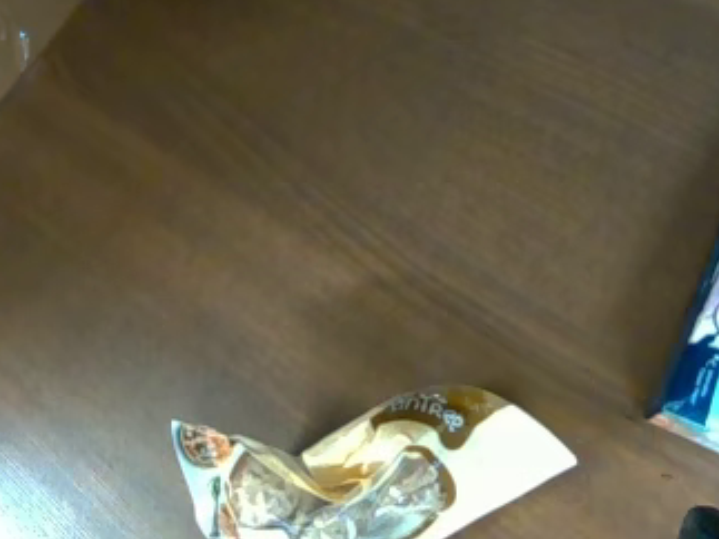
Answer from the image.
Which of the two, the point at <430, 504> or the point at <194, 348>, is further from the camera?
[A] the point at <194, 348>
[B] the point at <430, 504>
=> [A]
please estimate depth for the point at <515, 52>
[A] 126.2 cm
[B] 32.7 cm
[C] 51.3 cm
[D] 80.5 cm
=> [C]
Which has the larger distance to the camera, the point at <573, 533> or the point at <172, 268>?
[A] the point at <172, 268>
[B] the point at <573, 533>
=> [A]
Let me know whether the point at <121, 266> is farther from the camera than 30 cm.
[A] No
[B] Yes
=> [B]
